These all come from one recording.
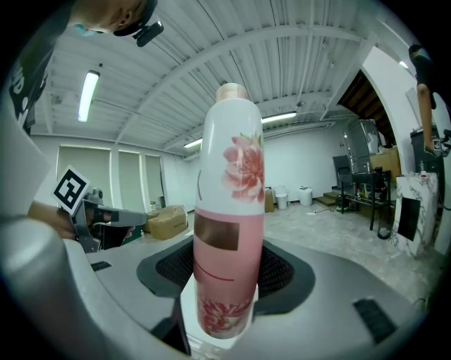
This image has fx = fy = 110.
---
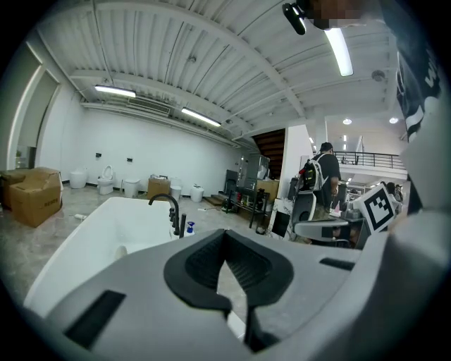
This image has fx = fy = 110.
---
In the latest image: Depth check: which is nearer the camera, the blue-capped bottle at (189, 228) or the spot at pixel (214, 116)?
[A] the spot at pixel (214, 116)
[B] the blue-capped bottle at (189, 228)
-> B
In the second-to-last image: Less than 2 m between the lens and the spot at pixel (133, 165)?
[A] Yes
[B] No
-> B
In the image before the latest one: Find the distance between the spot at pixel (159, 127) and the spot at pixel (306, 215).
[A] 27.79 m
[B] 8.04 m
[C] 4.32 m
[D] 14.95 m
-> C
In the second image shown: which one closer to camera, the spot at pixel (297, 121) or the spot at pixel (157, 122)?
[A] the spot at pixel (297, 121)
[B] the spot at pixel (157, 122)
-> A
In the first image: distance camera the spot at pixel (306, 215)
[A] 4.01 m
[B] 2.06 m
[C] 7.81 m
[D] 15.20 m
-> B
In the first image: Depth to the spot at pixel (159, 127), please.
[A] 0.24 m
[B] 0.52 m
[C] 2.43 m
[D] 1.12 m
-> C
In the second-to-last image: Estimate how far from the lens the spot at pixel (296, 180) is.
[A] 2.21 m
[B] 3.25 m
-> B
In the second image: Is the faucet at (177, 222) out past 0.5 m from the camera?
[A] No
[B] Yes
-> B
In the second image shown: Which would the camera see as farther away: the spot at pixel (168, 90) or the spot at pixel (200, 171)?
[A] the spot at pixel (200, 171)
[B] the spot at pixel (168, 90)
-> A
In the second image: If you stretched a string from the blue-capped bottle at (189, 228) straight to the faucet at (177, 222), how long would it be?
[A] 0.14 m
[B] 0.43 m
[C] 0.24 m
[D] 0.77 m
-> C
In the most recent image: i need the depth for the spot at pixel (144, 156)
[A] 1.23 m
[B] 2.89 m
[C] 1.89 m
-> B
